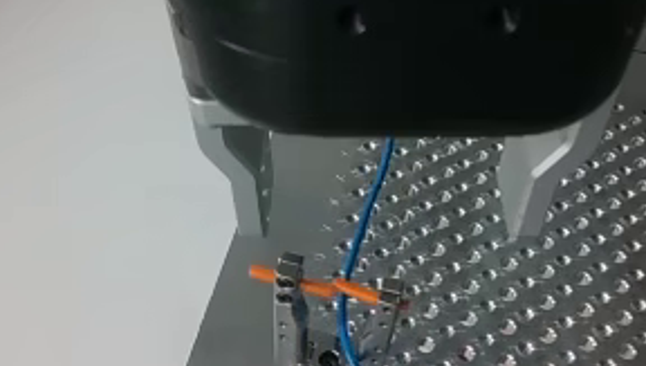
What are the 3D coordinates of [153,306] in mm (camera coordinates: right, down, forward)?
(-90, 66, 365)

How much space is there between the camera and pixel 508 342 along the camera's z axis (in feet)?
1.124

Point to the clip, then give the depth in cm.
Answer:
(288, 319), 18.1 cm

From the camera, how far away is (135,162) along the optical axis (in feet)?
1.430

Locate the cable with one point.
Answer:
(368, 200)

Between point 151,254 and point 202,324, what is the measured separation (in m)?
0.065

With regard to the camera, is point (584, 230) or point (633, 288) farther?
point (584, 230)

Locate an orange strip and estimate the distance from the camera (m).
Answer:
[317, 288], 0.171 m

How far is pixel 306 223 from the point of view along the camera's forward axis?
15.25 inches

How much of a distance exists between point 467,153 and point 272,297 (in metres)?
0.159

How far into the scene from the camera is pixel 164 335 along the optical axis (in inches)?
13.91

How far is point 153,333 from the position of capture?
0.354 metres

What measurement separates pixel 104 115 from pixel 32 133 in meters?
0.046

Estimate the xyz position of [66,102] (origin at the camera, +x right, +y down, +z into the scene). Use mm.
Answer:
(-176, -55, 473)

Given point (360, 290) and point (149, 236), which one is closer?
point (360, 290)

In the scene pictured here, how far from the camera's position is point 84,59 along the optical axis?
0.507 m

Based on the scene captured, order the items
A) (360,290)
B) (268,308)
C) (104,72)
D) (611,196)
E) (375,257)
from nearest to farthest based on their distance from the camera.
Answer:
(360,290) < (268,308) < (375,257) < (611,196) < (104,72)

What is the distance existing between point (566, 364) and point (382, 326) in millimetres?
202

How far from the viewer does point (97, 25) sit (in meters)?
0.537

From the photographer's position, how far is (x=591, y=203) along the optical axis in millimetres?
406
